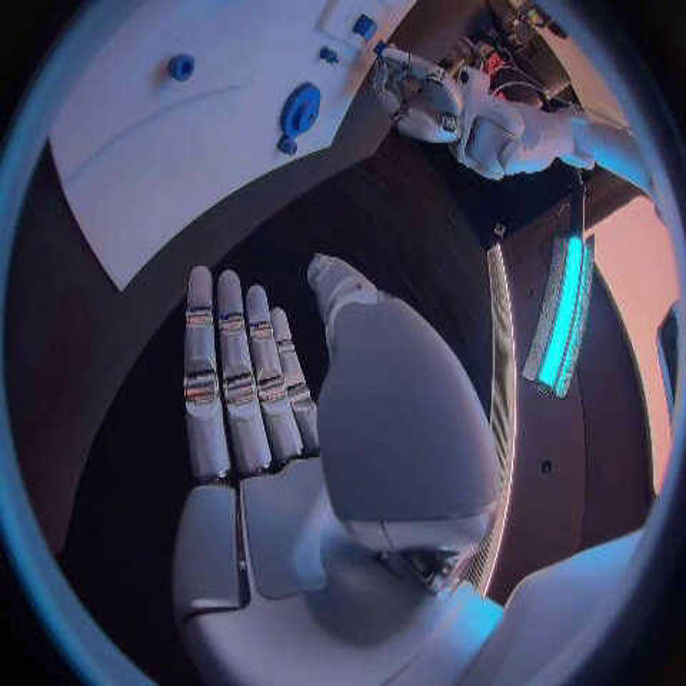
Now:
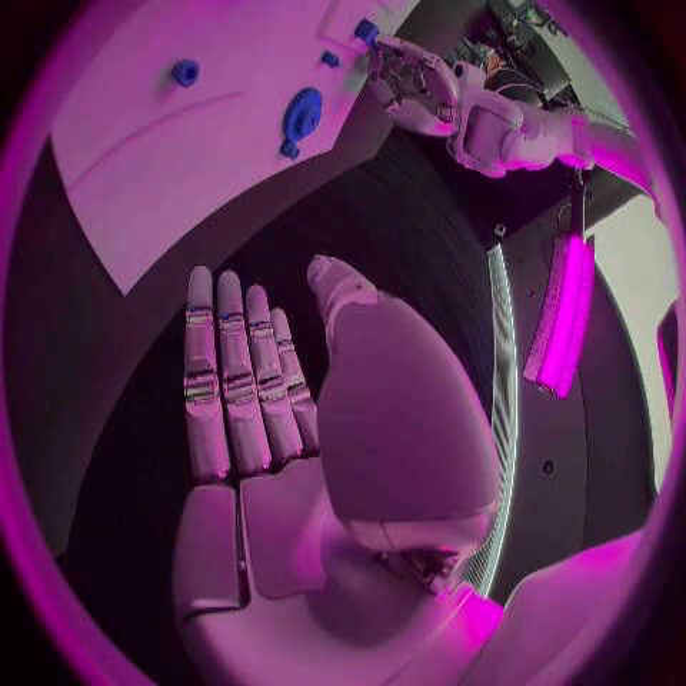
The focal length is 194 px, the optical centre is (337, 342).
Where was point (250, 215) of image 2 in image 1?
[248, 211]
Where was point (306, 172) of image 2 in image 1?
[304, 169]
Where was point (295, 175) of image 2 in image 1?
[293, 171]
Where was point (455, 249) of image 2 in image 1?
[454, 248]
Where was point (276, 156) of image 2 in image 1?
[274, 152]
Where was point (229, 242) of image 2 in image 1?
[227, 239]
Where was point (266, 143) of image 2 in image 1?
[264, 139]
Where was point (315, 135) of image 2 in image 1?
[313, 131]
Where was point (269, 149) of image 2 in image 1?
[267, 144]
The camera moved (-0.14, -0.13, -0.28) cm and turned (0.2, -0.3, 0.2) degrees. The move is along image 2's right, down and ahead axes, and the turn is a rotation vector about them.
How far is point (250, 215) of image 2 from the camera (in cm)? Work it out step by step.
Same point in image 1: (248, 211)
Lens distortion: too large to triangulate
Depth ≈ 27.2 cm
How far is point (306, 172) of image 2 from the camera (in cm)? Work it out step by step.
Same point in image 1: (304, 169)
Lens distortion: too large to triangulate
Depth ≈ 33.0 cm
